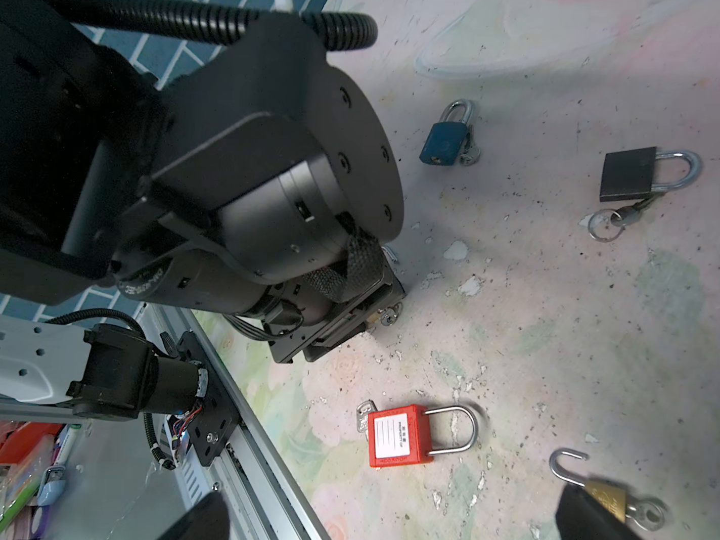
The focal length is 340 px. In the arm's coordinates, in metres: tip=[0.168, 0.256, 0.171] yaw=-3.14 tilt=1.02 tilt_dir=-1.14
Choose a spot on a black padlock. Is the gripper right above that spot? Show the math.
Black padlock: pixel (631, 175)
Spot straight below the gripper: (528, 486)
Gap right in the picture ≈ 0.097 m
Gap up in the picture ≈ 0.174 m
Picture right, in the arm's axes = (cos(yaw), sin(yaw)) = (cos(-3.14), sin(-3.14)) = (-1.000, -0.002)
Picture up, in the arm's axes = (-sin(yaw), cos(yaw)) = (0.002, -1.000)
Move = gap right × picture right + gap up × picture up = 0.097 × (-1.000, -0.002) + 0.174 × (0.002, -1.000) = (-0.097, -0.174) m
Target = tip + move = (0.168, 0.256) + (-0.097, -0.174) = (0.071, 0.082) m
Distance to move = √((-0.097)² + (-0.174)²) = 0.199 m
Lined up (within 0.02 m)? 0.199 ≥ 0.02, so no
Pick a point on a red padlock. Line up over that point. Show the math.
Red padlock: pixel (399, 442)
Spot straight below the gripper: (528, 486)
Gap right in the picture ≈ -0.081 m
Gap up in the picture ≈ 0.027 m
Picture right, in the arm's axes = (cos(yaw), sin(yaw)) = (cos(-3.14), sin(-3.14)) = (-1.000, -0.002)
Picture up, in the arm's axes = (-sin(yaw), cos(yaw)) = (0.002, -1.000)
Move = gap right × picture right + gap up × picture up = -0.081 × (-1.000, -0.002) + 0.027 × (0.002, -1.000) = (0.081, -0.027) m
Target = tip + move = (0.168, 0.256) + (0.081, -0.027) = (0.249, 0.229) m
Distance to move = √(0.081² + (-0.027)²) = 0.085 m
Lined up before the move (within 0.02 m)? 0.085 ≥ 0.02, so no
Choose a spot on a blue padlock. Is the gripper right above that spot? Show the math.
Blue padlock: pixel (444, 140)
Spot straight below the gripper: (528, 486)
Gap right in the picture ≈ -0.025 m
Gap up in the picture ≈ 0.274 m
Picture right, in the arm's axes = (cos(yaw), sin(yaw)) = (cos(-3.14), sin(-3.14)) = (-1.000, -0.002)
Picture up, in the arm's axes = (-sin(yaw), cos(yaw)) = (0.002, -1.000)
Move = gap right × picture right + gap up × picture up = -0.025 × (-1.000, -0.002) + 0.274 × (0.002, -1.000) = (0.026, -0.274) m
Target = tip + move = (0.168, 0.256) + (0.026, -0.274) = (0.194, -0.018) m
Distance to move = √(0.026² + (-0.274)²) = 0.275 m
Lined up (within 0.02 m)? 0.275 ≥ 0.02, so no
